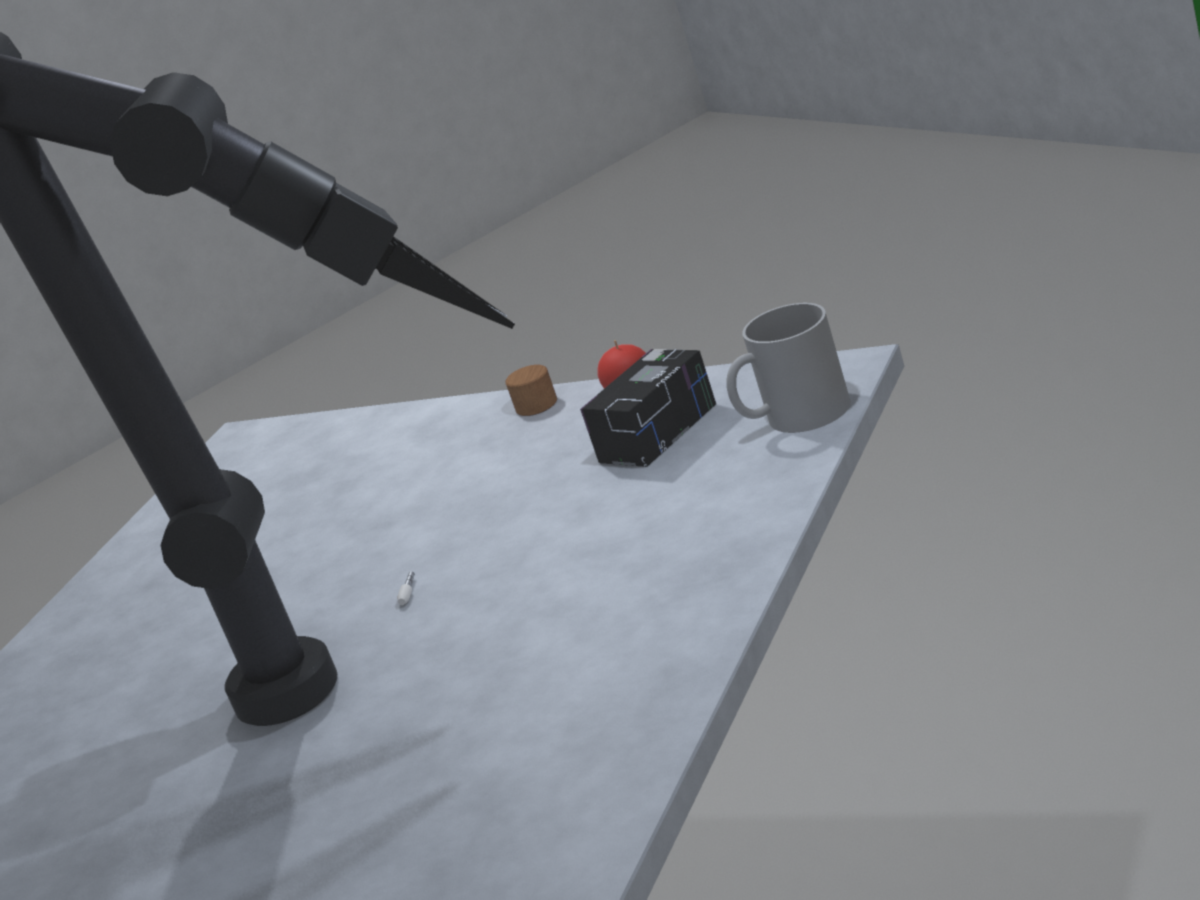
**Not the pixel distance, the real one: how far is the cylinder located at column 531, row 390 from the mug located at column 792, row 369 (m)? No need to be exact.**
roughly 0.4 metres

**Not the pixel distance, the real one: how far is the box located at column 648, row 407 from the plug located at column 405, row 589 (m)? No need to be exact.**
roughly 0.3 metres

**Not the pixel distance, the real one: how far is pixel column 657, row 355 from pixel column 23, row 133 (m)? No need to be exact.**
roughly 0.8 metres

